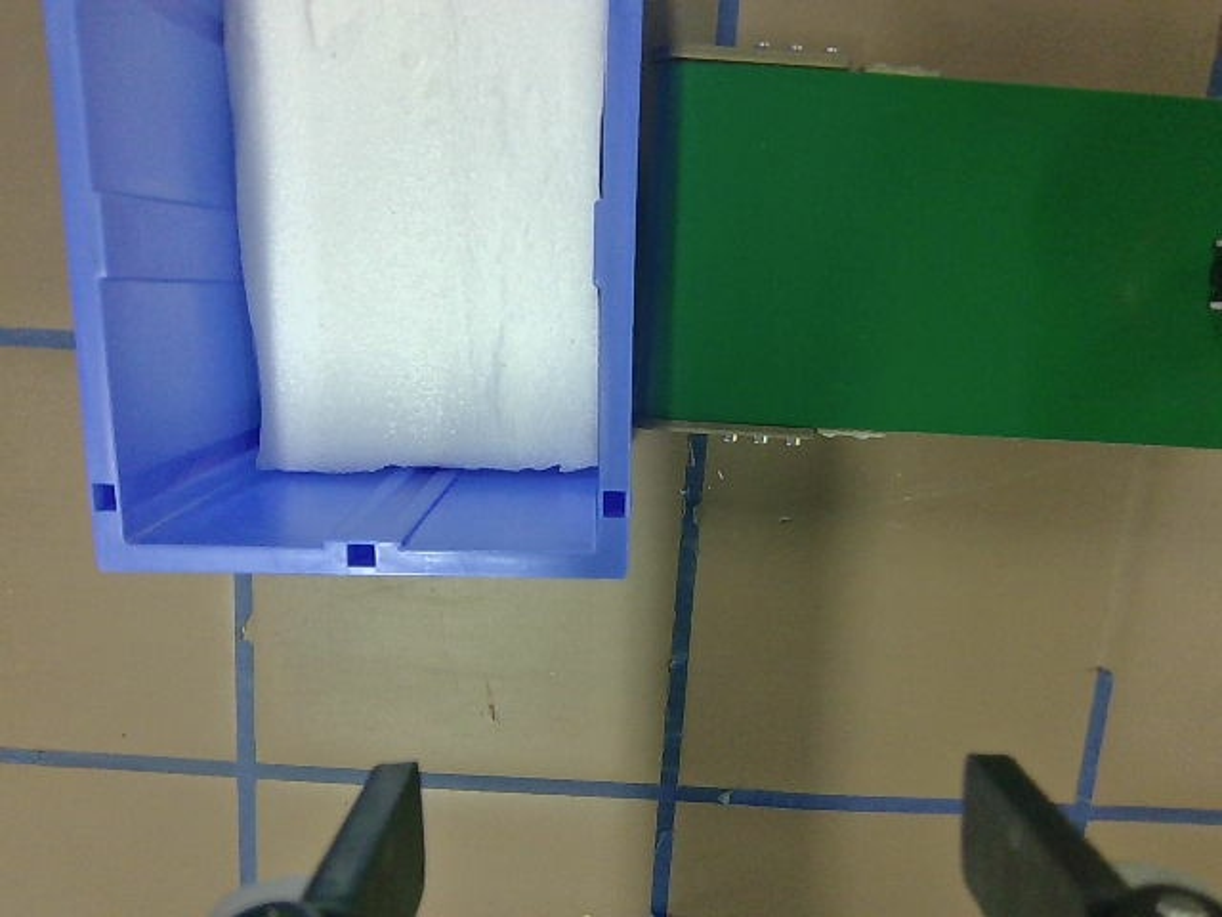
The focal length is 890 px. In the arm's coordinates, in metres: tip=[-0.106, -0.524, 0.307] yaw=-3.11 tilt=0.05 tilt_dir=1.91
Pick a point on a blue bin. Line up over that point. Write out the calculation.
Blue bin: at (184, 505)
Going straight down, the gripper lands at: (635, 477)
Gap right in the image ≈ -0.192 m
Gap up in the image ≈ 0.010 m (measured parallel to the ground, though from here the point appears below the landing spot)
Image right, in the arm's axes = (cos(yaw), sin(yaw)) = (cos(-3.11), sin(-3.11)) = (-1.000, -0.032)
Image up, in the arm's axes = (-sin(yaw), cos(yaw)) = (0.032, -1.000)
Move = gap right * image right + gap up * image up = -0.192 * (-1.000, -0.032) + 0.010 * (0.032, -1.000) = (0.192, -0.004) m
New position = tip + move = (-0.106, -0.524) + (0.192, -0.004) = (0.086, -0.528) m
Distance to move = sqrt(0.192^2 + (-0.004)^2) = 0.192 m
Lined up already (within 0.02 m)? 0.192 >= 0.02, so no
